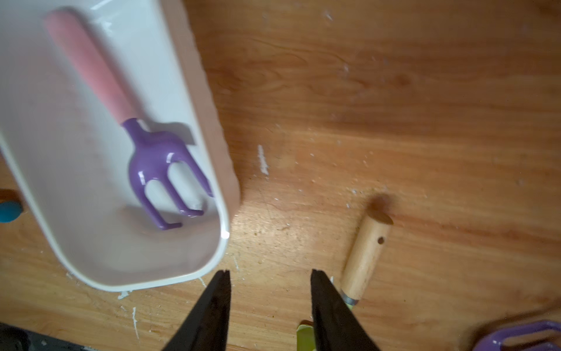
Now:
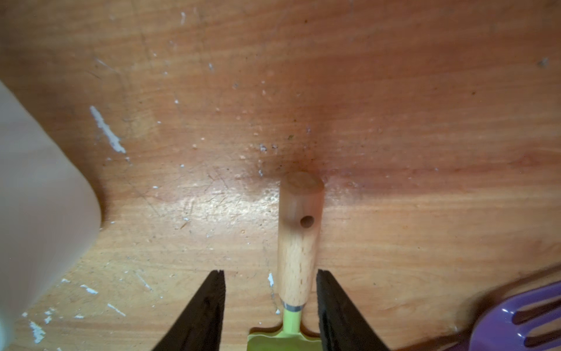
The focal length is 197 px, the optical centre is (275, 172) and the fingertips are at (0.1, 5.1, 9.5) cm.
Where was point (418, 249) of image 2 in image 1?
[439, 280]
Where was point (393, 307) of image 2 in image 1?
[415, 323]
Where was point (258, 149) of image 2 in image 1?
[351, 191]
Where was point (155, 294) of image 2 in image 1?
[239, 276]
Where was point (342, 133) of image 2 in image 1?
[404, 193]
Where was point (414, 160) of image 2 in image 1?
[444, 219]
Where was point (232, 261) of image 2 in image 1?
[307, 262]
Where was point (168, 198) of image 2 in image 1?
[281, 208]
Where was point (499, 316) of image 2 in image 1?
[490, 343]
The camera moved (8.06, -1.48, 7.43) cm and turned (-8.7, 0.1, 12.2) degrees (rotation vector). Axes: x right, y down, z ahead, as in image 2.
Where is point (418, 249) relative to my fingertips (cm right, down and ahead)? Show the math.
In image 1: (439, 280)
Lens distortion: small, but non-square pixels can throw off triangulation
Depth: about 12.8 cm
Right of the camera: about 9.3 cm
Down from the camera: about 4.7 cm
From the fingertips = (right, down, depth) - fingertips = (9.3, 4.7, 12.8) - (0.1, 5.1, 9.5) = (9.2, -0.4, 3.3) cm
If I closed now, would that point be between the fingertips? no
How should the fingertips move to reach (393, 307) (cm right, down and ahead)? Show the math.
In image 1: (415, 323)
Lens distortion: small
Corrected for the turn = (415, 323) rotated by (8.7, -0.1, -12.2) degrees = (426, 251)
Disparity in y = 251 - 307 = -56 px
Pixels from centre = 251 - 172 = 79 px
Depth = (focal length * move down - pixels from centre * move ahead) / disparity = (197 * (-1.48) - 79 * 7.43) / (-56) = (-291.56 - 586.97) / (-56) = -878.53 / (-56) = 15.7 cm
Right of the camera: about 9.5 cm
Down from the camera: about 10.0 cm
From the fingertips = (right, down, depth) - fingertips = (9.5, 10.0, 15.7) - (0.1, 5.1, 9.5) = (9.4, 4.9, 6.2) cm
If I closed now, would that point be between the fingertips? no
